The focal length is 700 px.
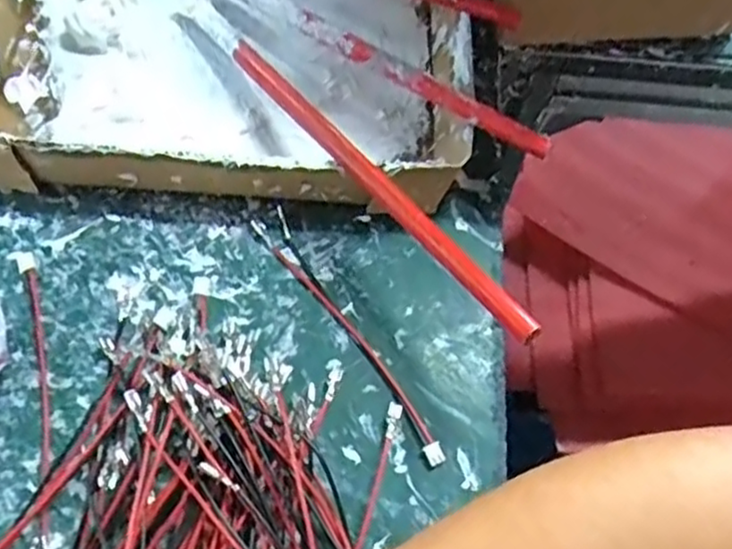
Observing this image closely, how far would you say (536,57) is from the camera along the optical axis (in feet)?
1.316

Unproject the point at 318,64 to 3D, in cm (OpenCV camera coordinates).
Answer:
(-2.5, -11.1, 37.2)

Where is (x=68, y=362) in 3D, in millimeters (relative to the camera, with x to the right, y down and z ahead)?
(-125, 37, 296)

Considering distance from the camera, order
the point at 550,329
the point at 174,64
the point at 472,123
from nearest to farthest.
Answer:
the point at 472,123
the point at 174,64
the point at 550,329

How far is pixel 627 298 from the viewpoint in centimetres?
82.8

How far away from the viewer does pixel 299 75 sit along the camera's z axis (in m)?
0.369

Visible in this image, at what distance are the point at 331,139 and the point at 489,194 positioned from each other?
0.286 ft

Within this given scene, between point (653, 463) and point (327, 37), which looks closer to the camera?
point (653, 463)

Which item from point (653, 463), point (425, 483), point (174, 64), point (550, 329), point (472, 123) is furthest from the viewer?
point (550, 329)

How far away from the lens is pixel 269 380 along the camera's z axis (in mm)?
286

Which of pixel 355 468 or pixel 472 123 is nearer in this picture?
pixel 355 468

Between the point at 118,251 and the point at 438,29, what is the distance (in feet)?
0.673

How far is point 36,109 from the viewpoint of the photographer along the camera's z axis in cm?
34.9

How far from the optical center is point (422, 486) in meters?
0.282

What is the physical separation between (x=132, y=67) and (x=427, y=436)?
0.783ft

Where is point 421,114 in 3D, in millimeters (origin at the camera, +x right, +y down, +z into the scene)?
(28, -82, 361)

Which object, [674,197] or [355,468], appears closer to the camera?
[355,468]

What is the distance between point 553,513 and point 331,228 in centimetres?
18.3

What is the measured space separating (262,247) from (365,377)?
78mm

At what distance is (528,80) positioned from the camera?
0.427 m

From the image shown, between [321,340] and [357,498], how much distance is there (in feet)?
0.224

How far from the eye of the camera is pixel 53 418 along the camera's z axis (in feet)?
0.935

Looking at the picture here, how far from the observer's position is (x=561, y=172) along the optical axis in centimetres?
86.5
